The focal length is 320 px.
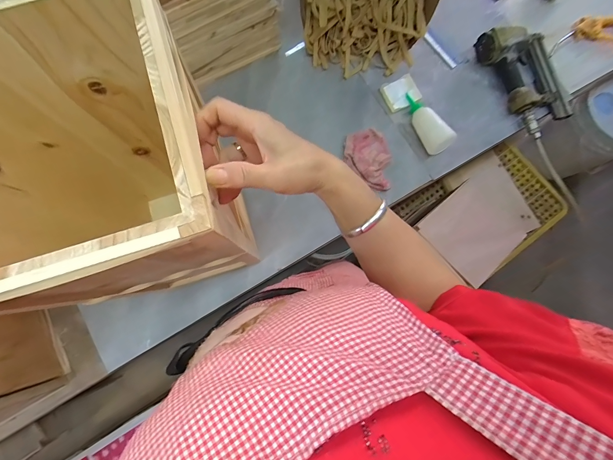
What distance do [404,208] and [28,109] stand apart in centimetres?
98.4

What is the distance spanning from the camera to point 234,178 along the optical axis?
0.276 metres

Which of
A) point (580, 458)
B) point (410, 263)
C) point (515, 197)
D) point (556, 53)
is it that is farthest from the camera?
point (515, 197)

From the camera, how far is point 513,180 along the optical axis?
1.112 m

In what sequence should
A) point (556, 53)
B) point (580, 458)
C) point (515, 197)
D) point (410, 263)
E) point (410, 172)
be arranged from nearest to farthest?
1. point (580, 458)
2. point (410, 263)
3. point (410, 172)
4. point (556, 53)
5. point (515, 197)

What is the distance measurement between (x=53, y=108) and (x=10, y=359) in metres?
0.454

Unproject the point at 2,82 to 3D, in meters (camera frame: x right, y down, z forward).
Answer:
(-0.321, -0.156, 0.338)

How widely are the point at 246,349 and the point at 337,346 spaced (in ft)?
0.211

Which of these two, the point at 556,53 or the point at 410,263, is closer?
the point at 410,263

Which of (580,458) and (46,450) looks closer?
(580,458)

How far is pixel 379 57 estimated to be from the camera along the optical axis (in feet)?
2.430

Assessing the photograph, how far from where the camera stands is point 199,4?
1.852ft

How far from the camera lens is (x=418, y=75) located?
2.645 feet

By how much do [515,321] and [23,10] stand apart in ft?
1.635

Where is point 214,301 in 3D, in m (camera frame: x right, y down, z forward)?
(-0.192, 0.149, 0.666)

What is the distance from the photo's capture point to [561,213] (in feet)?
3.476

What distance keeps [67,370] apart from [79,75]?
589mm

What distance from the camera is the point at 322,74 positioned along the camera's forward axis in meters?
0.755

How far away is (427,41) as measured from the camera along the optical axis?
0.766 m

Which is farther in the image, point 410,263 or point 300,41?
point 300,41

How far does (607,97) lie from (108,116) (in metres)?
1.340

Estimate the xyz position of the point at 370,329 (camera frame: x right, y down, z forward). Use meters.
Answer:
(0.044, 0.069, 0.220)

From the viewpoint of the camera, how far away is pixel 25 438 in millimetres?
922
